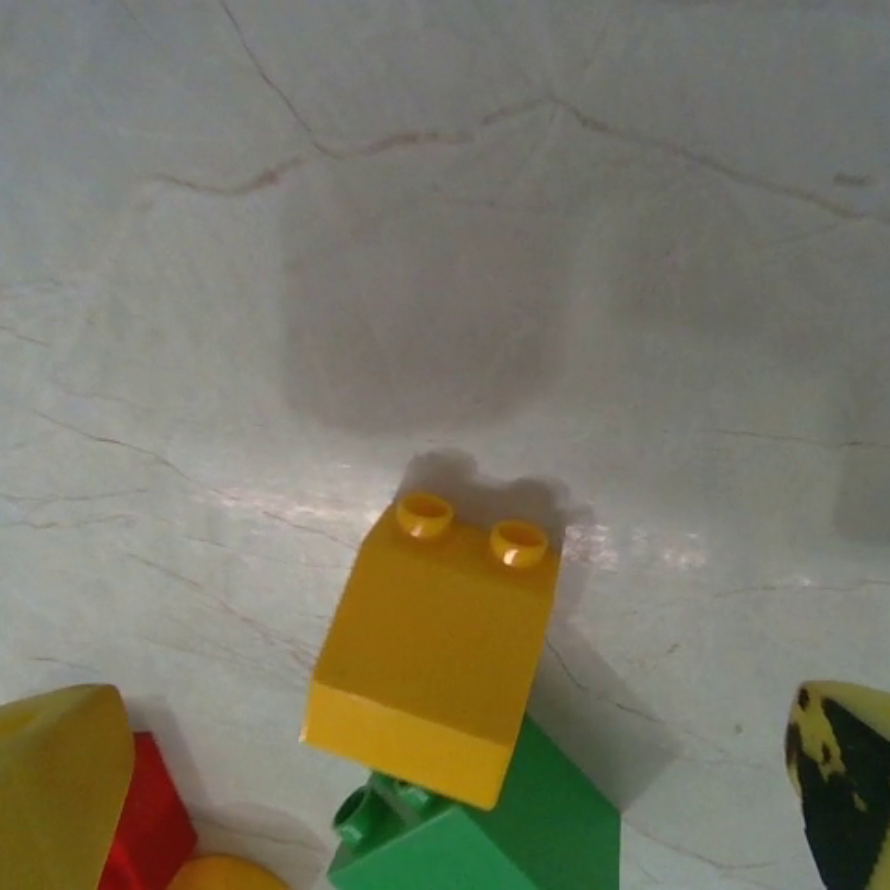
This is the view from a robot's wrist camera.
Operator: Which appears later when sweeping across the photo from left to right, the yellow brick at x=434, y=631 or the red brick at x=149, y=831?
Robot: the yellow brick
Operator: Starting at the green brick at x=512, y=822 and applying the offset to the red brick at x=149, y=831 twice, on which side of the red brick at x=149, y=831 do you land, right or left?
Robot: left
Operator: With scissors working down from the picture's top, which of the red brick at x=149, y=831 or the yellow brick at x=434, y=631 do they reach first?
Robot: the yellow brick
